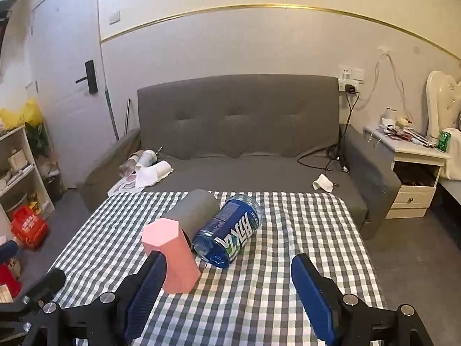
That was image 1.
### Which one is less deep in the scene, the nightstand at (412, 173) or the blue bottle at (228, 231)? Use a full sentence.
Measured from the camera, the closer of the nightstand at (412, 173) and the blue bottle at (228, 231) is the blue bottle.

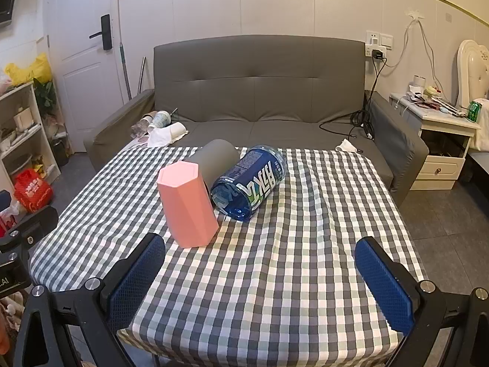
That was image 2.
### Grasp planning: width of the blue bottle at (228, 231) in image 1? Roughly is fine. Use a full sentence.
Measured across, the blue bottle at (228, 231) in image 1 comes to 58 mm.

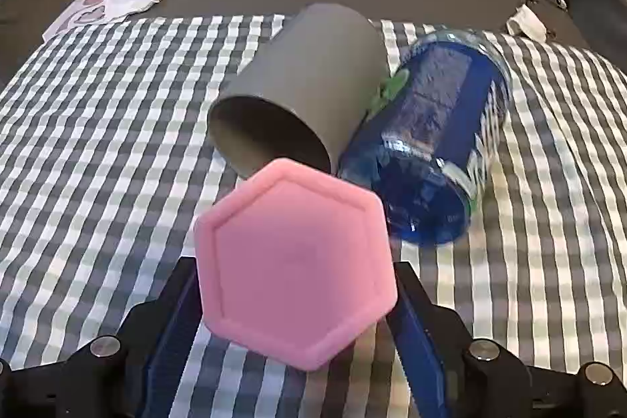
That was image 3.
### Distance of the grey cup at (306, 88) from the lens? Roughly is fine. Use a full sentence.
From the lens, the grey cup at (306, 88) is about 184 mm away.

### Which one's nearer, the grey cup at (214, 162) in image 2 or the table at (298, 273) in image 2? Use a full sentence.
The nearer to the camera, of the grey cup at (214, 162) in image 2 and the table at (298, 273) in image 2, is the table.

